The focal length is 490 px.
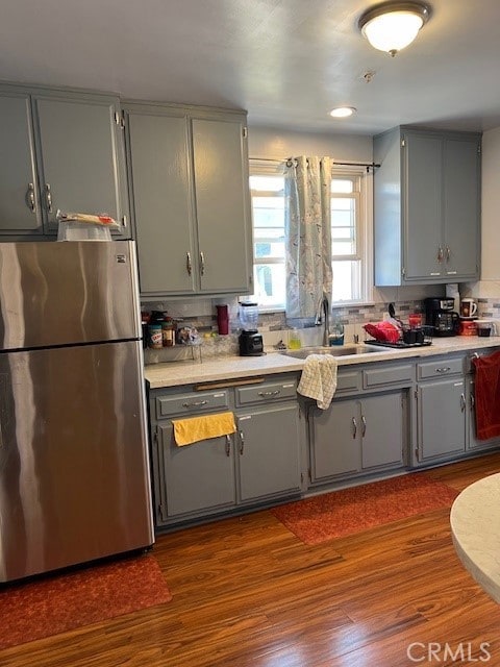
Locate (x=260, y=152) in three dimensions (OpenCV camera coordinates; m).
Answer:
(0.08, -1.27, 3.48)

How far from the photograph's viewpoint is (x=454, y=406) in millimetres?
3531

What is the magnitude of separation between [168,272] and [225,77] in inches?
43.6

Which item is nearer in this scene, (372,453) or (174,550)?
(174,550)

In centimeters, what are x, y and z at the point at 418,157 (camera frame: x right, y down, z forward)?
(125, -131, 368)

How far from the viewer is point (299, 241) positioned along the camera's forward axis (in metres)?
3.51

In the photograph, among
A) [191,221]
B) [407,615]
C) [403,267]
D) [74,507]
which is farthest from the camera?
[403,267]

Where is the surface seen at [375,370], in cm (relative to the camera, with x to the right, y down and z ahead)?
(82, 24, 322)

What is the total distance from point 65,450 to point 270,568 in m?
1.15

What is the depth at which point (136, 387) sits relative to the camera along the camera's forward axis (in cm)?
247

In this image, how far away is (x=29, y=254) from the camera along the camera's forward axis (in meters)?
2.21

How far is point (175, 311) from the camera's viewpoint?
331 cm

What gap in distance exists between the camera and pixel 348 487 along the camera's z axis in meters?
3.29

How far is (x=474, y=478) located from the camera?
3320 mm

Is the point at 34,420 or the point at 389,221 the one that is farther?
the point at 389,221

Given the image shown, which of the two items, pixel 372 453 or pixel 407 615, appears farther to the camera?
pixel 372 453

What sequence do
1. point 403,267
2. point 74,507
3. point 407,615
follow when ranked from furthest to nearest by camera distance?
point 403,267 → point 74,507 → point 407,615

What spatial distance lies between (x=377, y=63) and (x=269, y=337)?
1.86 metres

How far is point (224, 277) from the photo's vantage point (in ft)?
10.2

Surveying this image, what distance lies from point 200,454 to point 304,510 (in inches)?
30.1

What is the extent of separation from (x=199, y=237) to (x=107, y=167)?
0.65 m

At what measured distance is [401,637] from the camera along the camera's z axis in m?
1.91

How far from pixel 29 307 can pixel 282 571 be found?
1.72 meters
